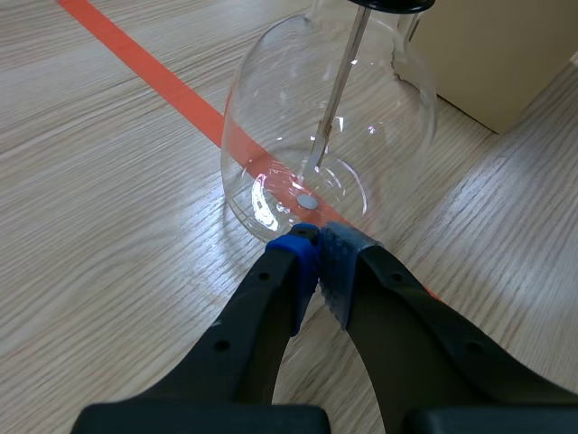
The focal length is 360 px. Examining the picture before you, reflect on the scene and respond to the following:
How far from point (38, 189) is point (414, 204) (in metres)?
0.21

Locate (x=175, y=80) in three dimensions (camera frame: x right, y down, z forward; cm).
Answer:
(-8.1, -10.0, 24.5)

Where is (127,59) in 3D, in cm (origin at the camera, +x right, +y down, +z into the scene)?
(-11.6, -11.7, 24.9)

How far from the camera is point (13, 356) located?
14.2cm

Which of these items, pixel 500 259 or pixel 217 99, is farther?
pixel 217 99

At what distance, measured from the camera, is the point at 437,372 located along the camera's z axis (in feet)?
0.22

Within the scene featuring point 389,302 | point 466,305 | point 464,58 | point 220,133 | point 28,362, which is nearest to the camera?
point 389,302

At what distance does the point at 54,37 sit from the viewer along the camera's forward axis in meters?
0.25

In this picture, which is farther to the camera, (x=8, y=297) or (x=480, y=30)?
(x=480, y=30)

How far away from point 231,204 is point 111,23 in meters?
0.19

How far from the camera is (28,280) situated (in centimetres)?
15.9

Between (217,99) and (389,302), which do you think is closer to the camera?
(389,302)

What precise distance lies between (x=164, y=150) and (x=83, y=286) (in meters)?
0.09

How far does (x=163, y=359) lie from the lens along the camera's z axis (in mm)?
150

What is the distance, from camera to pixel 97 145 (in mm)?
205

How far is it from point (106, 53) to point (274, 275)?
0.24 metres

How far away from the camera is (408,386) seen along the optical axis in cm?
7.7

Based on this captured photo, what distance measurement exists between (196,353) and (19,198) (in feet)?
0.56

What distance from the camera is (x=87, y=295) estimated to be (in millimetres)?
159

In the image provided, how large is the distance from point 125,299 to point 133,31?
215 millimetres

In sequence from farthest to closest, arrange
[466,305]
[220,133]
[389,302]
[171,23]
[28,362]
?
[171,23], [220,133], [466,305], [28,362], [389,302]

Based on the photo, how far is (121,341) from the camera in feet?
0.50

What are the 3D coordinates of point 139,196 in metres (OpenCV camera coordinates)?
(-0.082, -0.015, 0.190)
